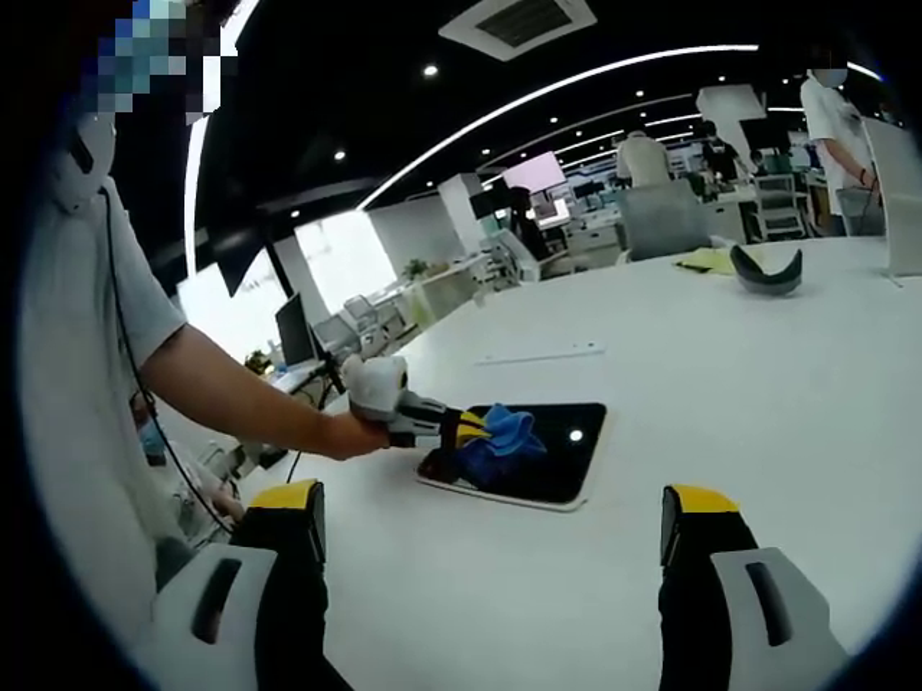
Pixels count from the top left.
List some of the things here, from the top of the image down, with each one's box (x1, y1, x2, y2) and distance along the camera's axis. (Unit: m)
- gray office chair: [617, 179, 716, 263], 1.270 m
- black computer monitor: [573, 181, 604, 199], 5.084 m
- black computer monitor: [470, 191, 496, 219], 3.753 m
- yellow cloth: [676, 248, 762, 276], 0.646 m
- green potted plant: [402, 259, 429, 281], 4.435 m
- black computer monitor: [275, 294, 320, 366], 0.913 m
- gray office chair: [343, 295, 379, 334], 3.973 m
- gray office chair: [313, 314, 362, 363], 3.389 m

